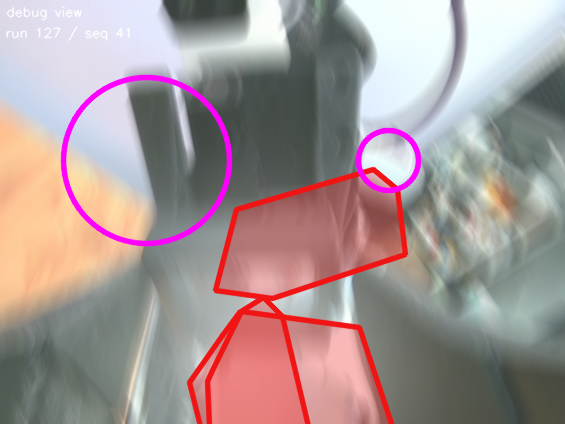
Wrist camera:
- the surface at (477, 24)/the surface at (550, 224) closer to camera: The surface at (477, 24).
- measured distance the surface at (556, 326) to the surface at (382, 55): 397.6 centimetres.
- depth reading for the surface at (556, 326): 363.9 centimetres.
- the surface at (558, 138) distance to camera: 453.7 centimetres.
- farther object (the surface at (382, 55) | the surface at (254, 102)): The surface at (382, 55).
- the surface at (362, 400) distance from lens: 83.0 centimetres.
